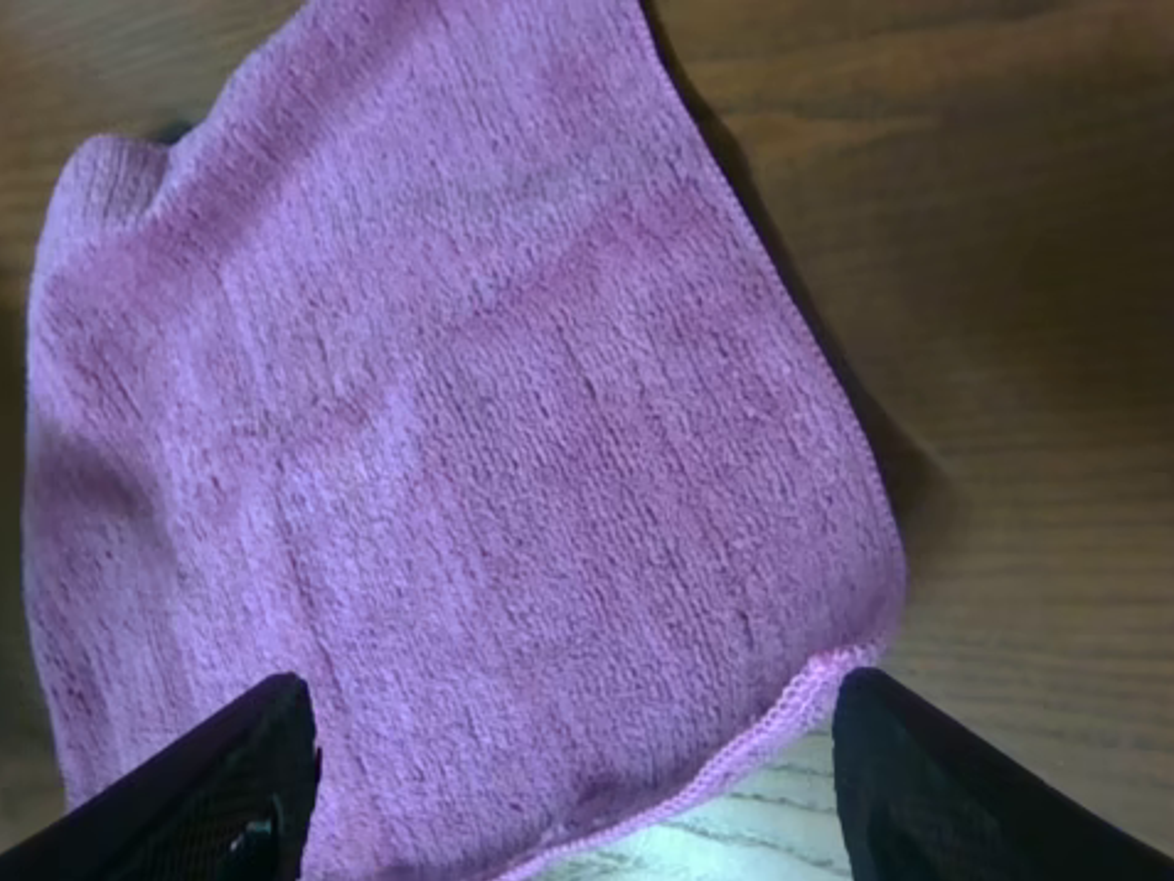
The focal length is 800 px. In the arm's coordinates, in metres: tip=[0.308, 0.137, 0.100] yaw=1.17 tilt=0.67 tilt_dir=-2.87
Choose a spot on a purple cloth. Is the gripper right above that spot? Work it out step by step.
Purple cloth: at (454, 471)
Spot straight below the gripper: (761, 622)
Offset right in the picture ≈ -0.087 m
Offset up in the picture ≈ 0.037 m
Picture right, in the arm's axes = (cos(yaw), sin(yaw)) = (cos(1.17), sin(1.17)) = (0.390, 0.921)
Picture up, in the arm's axes = (-sin(yaw), cos(yaw)) = (-0.921, 0.390)
Move = offset right × picture right + offset up × picture up = -0.087 × (0.390, 0.921) + 0.037 × (-0.921, 0.390) = (-0.068, -0.066) m
New position = tip + move = (0.308, 0.137) + (-0.068, -0.066) = (0.240, 0.071) m
Length of the move = √((-0.068)² + (-0.066)²) = 0.095 m
Lined up (within 0.02 m)? 0.095 ≥ 0.02, so no
